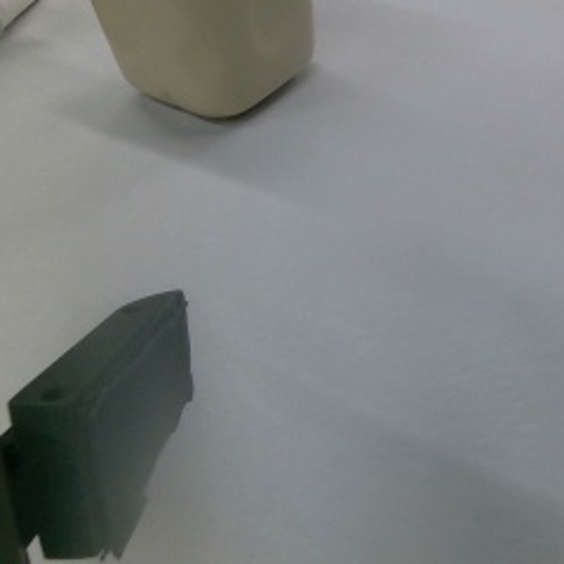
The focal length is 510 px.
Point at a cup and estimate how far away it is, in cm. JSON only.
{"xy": [205, 48], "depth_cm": 20.9}
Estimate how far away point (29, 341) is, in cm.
16.9
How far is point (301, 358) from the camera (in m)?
0.16
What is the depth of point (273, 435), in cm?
14.6
